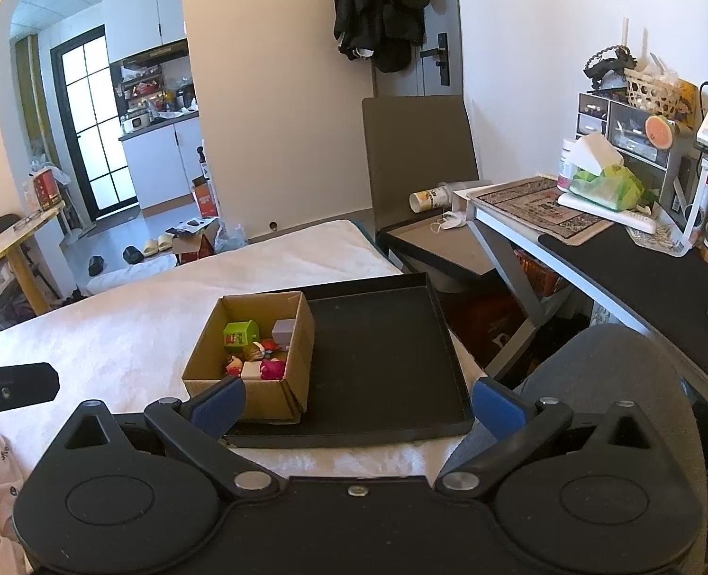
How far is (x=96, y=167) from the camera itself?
8.573 feet

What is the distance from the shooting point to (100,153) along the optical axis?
8.404ft

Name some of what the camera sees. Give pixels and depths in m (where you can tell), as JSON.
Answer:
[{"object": "flat black tray", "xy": [386, 351], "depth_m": 0.576}, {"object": "grey cube", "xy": [283, 331]}, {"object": "green block", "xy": [240, 335], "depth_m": 0.564}, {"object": "small cardboard box", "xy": [263, 399], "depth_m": 0.432}, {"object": "desk", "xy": [608, 256], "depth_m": 0.350}]

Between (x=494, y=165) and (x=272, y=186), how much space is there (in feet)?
3.844

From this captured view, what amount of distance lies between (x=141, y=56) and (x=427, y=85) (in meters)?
2.490

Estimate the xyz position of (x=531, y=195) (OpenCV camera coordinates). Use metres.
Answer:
(0.287, -0.150, 0.508)

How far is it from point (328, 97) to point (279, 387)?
5.382 ft

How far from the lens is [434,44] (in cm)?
108.5

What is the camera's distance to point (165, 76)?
2432 millimetres

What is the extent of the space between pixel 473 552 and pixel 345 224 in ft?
3.134

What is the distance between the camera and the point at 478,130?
41.60 inches

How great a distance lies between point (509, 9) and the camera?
2.275ft

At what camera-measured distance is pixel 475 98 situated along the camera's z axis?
101.1 cm

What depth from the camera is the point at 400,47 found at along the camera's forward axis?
122.2cm

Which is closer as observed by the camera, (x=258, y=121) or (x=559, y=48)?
(x=559, y=48)

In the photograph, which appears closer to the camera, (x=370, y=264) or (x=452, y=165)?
(x=370, y=264)

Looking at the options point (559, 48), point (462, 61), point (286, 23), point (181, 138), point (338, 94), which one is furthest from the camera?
point (181, 138)

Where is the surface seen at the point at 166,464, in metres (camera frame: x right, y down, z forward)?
(-0.036, 0.034, 0.055)
